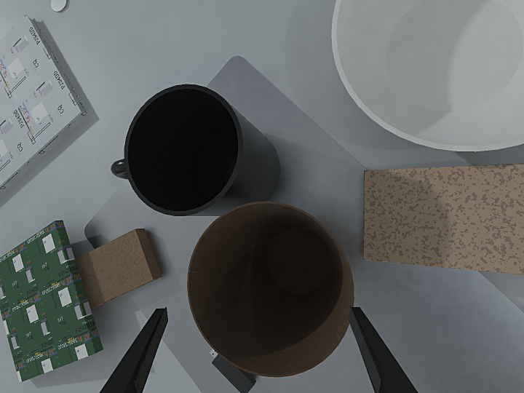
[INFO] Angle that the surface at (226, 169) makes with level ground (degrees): 0
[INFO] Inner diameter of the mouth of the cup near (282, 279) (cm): 8.8
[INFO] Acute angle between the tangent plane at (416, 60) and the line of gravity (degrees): 90
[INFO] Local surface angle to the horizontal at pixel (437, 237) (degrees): 14
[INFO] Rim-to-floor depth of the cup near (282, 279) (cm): 10.8
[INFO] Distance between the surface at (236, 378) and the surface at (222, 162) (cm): 19.0
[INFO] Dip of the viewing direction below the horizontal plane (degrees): 74
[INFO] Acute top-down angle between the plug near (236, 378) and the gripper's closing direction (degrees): 39
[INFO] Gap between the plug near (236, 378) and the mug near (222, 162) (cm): 11.7
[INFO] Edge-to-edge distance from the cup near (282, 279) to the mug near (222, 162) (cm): 1.2
